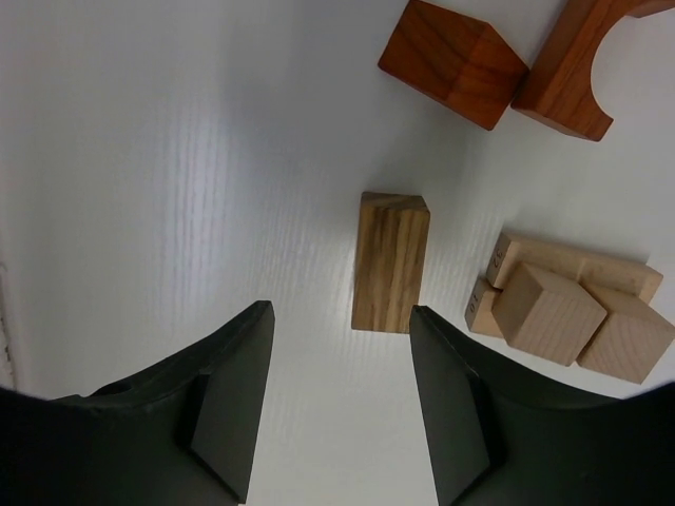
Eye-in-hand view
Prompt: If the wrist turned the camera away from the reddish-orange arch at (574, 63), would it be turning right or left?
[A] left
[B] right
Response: A

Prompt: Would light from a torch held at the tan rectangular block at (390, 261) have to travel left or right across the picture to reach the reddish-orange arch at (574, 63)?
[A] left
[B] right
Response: B

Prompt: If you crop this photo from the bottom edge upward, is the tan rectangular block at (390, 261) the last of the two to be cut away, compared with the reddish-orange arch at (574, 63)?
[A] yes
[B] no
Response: B

